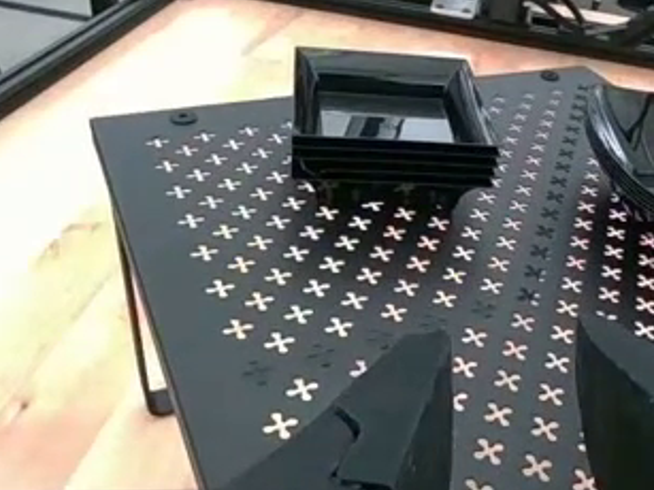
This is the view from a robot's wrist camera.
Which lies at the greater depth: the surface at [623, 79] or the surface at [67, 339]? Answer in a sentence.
Comparing the surface at [67, 339] and the surface at [623, 79], the more distant object is the surface at [623, 79].
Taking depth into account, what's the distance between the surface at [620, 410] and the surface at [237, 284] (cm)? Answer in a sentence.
distance from the surface at [620, 410] to the surface at [237, 284] is roughly 13.1 cm
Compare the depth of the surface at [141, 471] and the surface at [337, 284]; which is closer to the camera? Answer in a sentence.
Checking the surface at [141, 471] against the surface at [337, 284], the one with less depth is the surface at [337, 284].
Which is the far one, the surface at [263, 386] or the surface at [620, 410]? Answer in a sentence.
Of the pair the surface at [263, 386] and the surface at [620, 410], the one farther out is the surface at [263, 386].
